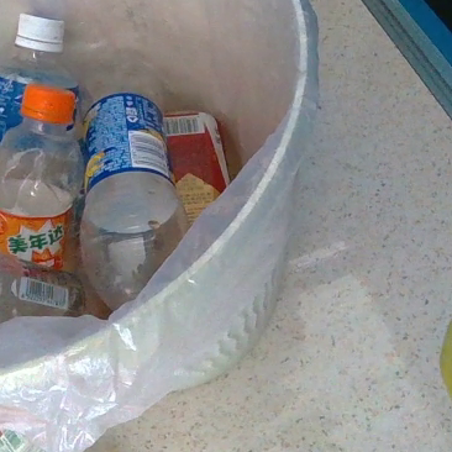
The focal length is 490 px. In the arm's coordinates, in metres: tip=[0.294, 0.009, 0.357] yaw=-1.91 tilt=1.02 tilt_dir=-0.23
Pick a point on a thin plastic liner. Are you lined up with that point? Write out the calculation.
Thin plastic liner: pixel (204, 294)
Going straight down, the gripper lands at: (278, 432)
Gap right in the image: about -0.009 m
Gap up in the image: about 0.025 m
Image right, in the arm's axes = (cos(yaw), sin(yaw)) = (cos(-1.91), sin(-1.91)) = (-0.333, -0.943)
Image up, in the arm's axes = (-sin(yaw), cos(yaw)) = (0.943, -0.333)
Move = gap right * image right + gap up * image up = -0.009 * (-0.333, -0.943) + 0.025 * (0.943, -0.333) = (0.027, 0.000) m
Target = tip + move = (0.294, 0.009) + (0.027, 0.000) = (0.321, 0.009) m
Length of the move = sqrt(0.027^2 + 0.000^2) = 0.027 m
Lined up (within 0.02 m)? 0.027 >= 0.02, so no
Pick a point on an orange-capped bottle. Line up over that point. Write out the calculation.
Orange-capped bottle: pixel (31, 195)
Going straight down, the gripper lands at: (278, 432)
Gap right in the image: about -0.122 m
Gap up in the image: about 0.113 m
Image right, in the arm's axes = (cos(yaw), sin(yaw)) = (cos(-1.91), sin(-1.91)) = (-0.333, -0.943)
Image up, in the arm's axes = (-sin(yaw), cos(yaw)) = (0.943, -0.333)
Move = gap right * image right + gap up * image up = -0.122 * (-0.333, -0.943) + 0.113 * (0.943, -0.333) = (0.147, 0.077) m
Target = tip + move = (0.294, 0.009) + (0.147, 0.077) = (0.441, 0.086) m
Length of the move = sqrt(0.147^2 + 0.077^2) = 0.166 m
Lined up before moving (within 0.02 m)? 0.166 >= 0.02, so no
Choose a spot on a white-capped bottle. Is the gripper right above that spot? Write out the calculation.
White-capped bottle: pixel (26, 61)
Going straight down, the gripper lands at: (278, 432)
Gap right in the image: about -0.140 m
Gap up in the image: about 0.213 m
Image right, in the arm's axes = (cos(yaw), sin(yaw)) = (cos(-1.91), sin(-1.91)) = (-0.333, -0.943)
Image up, in the arm's axes = (-sin(yaw), cos(yaw)) = (0.943, -0.333)
Move = gap right * image right + gap up * image up = -0.140 * (-0.333, -0.943) + 0.213 * (0.943, -0.333) = (0.247, 0.061) m
Target = tip + move = (0.294, 0.009) + (0.247, 0.061) = (0.541, 0.070) m
Length of the move = sqrt(0.247^2 + 0.061^2) = 0.254 m
Lined up (within 0.02 m)? 0.254 >= 0.02, so no
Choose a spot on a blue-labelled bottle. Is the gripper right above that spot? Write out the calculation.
Blue-labelled bottle: pixel (125, 171)
Going straight down, the gripper lands at: (278, 432)
Gap right in the image: about -0.067 m
Gap up in the image: about 0.124 m
Image right, in the arm's axes = (cos(yaw), sin(yaw)) = (cos(-1.91), sin(-1.91)) = (-0.333, -0.943)
Image up, in the arm's axes = (-sin(yaw), cos(yaw)) = (0.943, -0.333)
Move = gap right * image right + gap up * image up = -0.067 * (-0.333, -0.943) + 0.124 * (0.943, -0.333) = (0.139, 0.022) m
Target = tip + move = (0.294, 0.009) + (0.139, 0.022) = (0.433, 0.031) m
Length of the move = sqrt(0.139^2 + 0.022^2) = 0.141 m
Lined up (within 0.02 m)? 0.141 >= 0.02, so no
